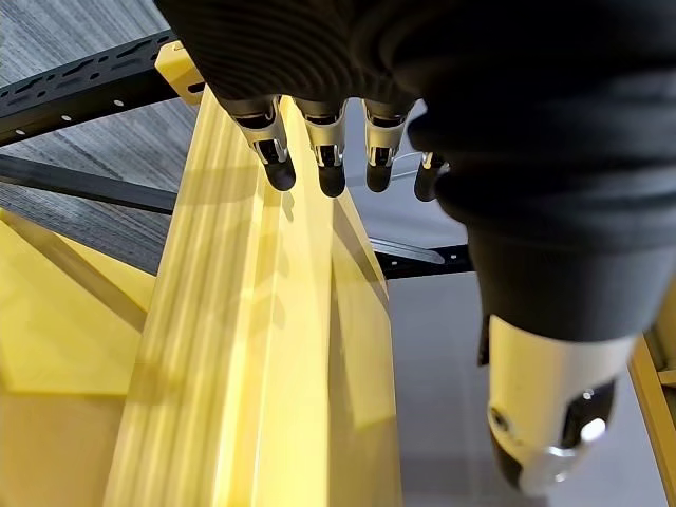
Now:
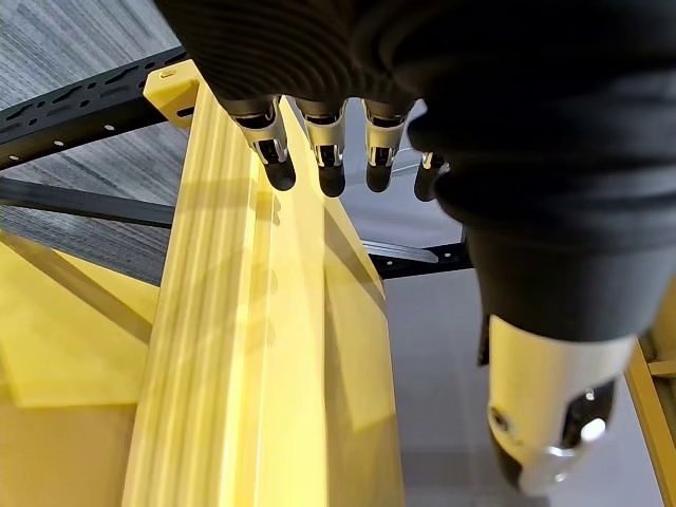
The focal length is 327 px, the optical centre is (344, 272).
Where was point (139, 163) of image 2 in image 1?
[147, 156]
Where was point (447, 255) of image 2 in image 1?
[453, 256]
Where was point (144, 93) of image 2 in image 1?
[156, 65]
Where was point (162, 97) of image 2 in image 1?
[173, 70]
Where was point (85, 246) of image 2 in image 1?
[87, 236]
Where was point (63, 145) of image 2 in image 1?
[71, 120]
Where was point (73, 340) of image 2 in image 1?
[70, 325]
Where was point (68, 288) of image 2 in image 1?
[67, 273]
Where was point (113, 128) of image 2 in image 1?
[122, 103]
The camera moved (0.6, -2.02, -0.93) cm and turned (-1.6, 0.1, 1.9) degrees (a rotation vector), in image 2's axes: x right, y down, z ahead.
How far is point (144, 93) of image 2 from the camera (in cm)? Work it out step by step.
In image 1: (156, 65)
Lens distortion: small
With the camera's turn undone = (156, 65) rotated by (1.6, -0.1, -1.9) degrees = (145, 58)
Shift in y = 58 - 93 = -35 px
Pixels from centre = 58 - 272 = -214 px
Depth = (focal length × move down - pixels from centre × move ahead) / shift = (327 × (-2.02) - (-214) × (-0.93)) / (-35) = (-660.54 - 199.02) / (-35) = -859.56 / (-35) = 24.6 cm
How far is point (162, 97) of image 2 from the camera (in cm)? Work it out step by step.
In image 1: (173, 70)
Lens distortion: small
With the camera's turn undone = (173, 70) rotated by (1.6, -0.1, -1.9) degrees = (162, 63)
Shift in y = 63 - 97 = -34 px
Pixels from centre = 63 - 272 = -209 px
Depth = (focal length × move down - pixels from centre × move ahead) / shift = (327 × (-2.02) - (-209) × (-0.93)) / (-34) = (-660.54 - 194.37) / (-34) = -854.91 / (-34) = 25.1 cm
